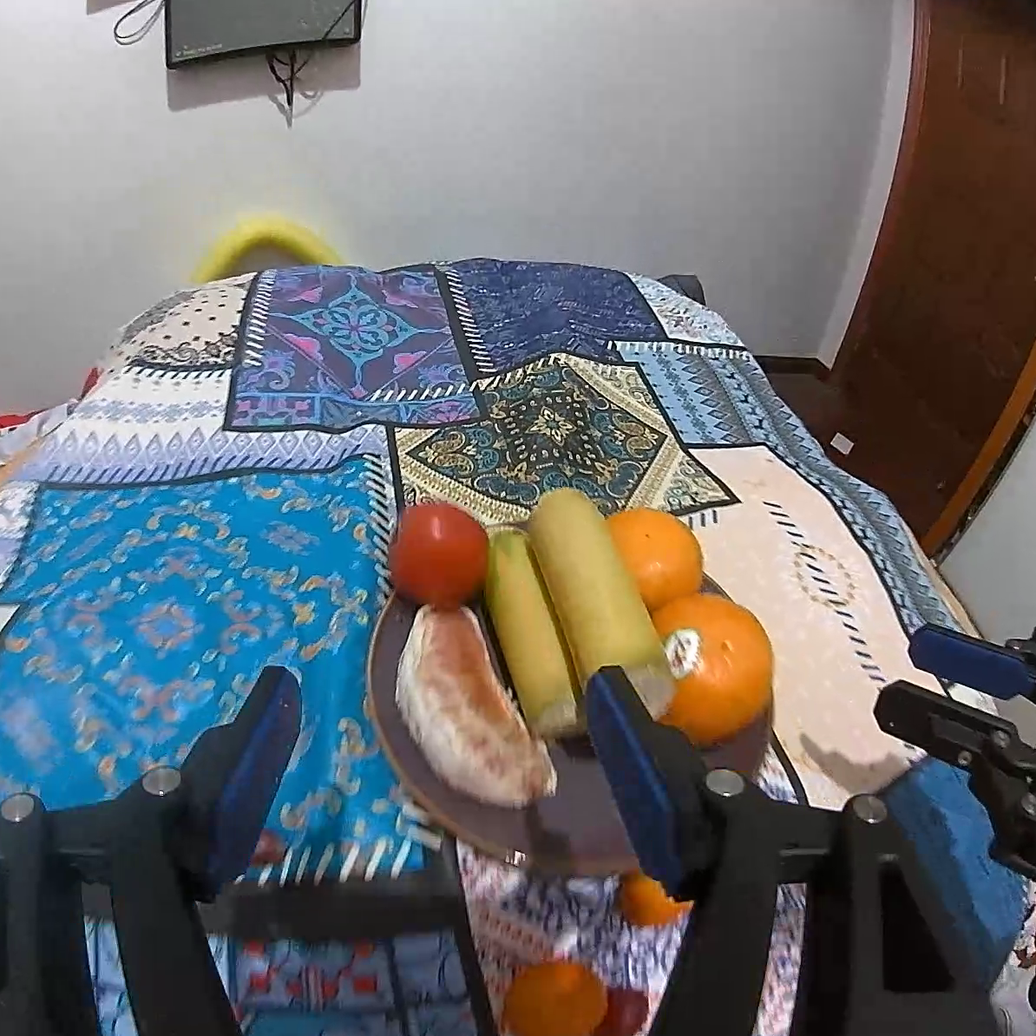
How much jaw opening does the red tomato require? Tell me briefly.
About 0.04 metres.
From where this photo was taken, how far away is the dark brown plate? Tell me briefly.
It's about 0.18 metres away.
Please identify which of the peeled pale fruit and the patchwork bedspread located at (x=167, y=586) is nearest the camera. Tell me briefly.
The peeled pale fruit is nearer.
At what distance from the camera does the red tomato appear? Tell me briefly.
Roughly 0.24 metres from the viewpoint.
